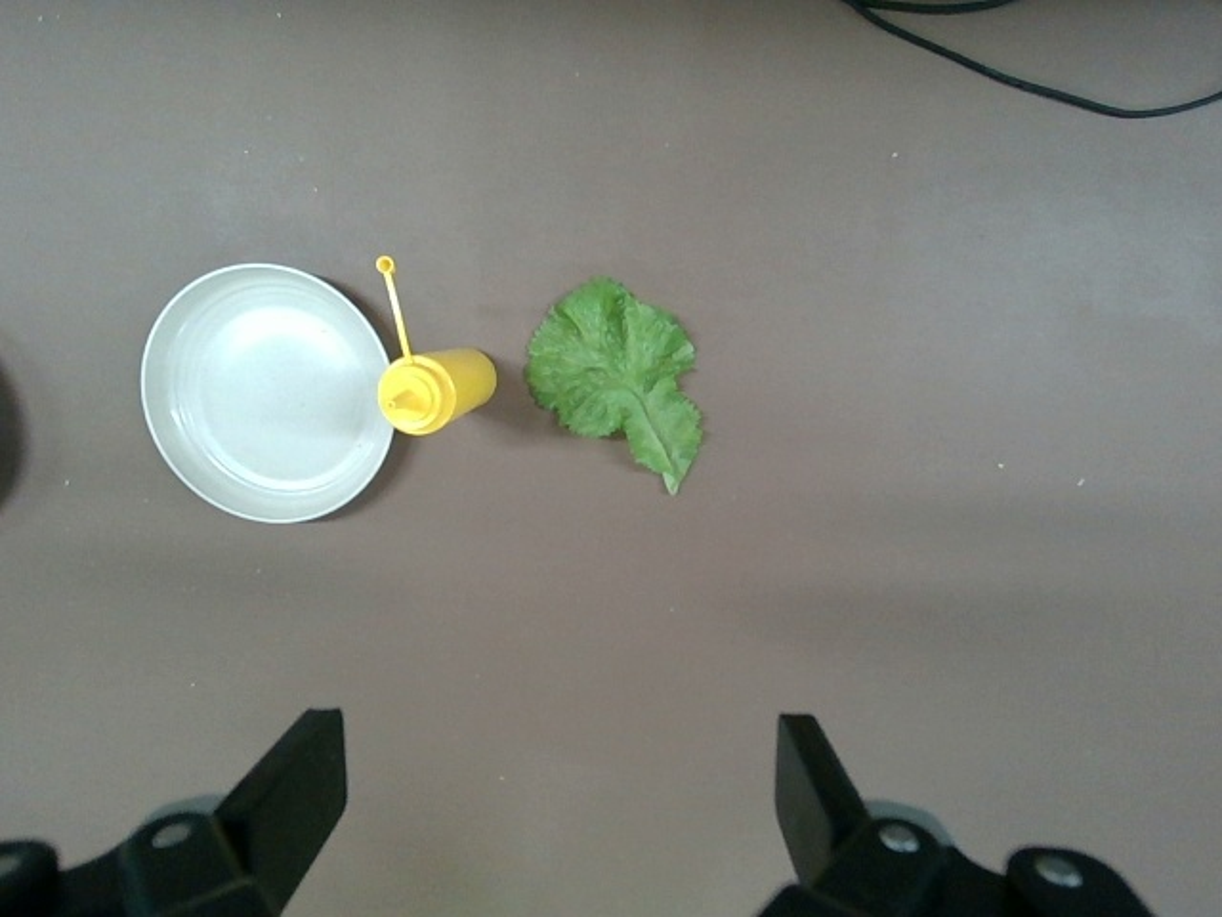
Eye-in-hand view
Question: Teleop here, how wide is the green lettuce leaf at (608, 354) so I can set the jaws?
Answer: Just about 0.142 m.

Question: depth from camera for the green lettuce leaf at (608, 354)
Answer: That's 0.559 m.

